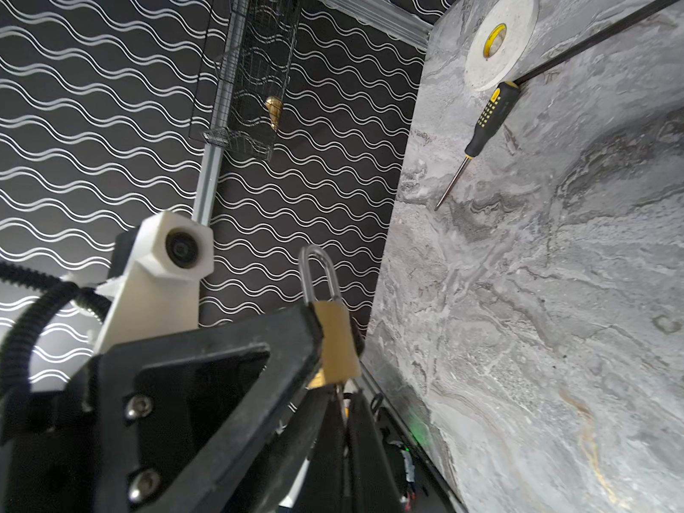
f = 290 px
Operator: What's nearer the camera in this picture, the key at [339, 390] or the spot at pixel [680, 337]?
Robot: key at [339, 390]
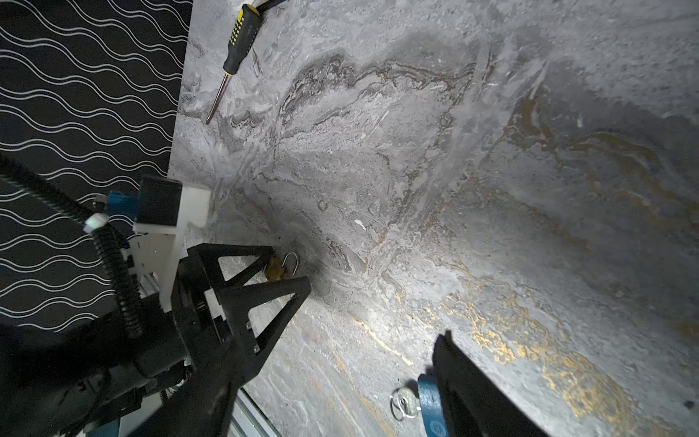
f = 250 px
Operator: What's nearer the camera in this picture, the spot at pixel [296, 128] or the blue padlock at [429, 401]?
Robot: blue padlock at [429, 401]
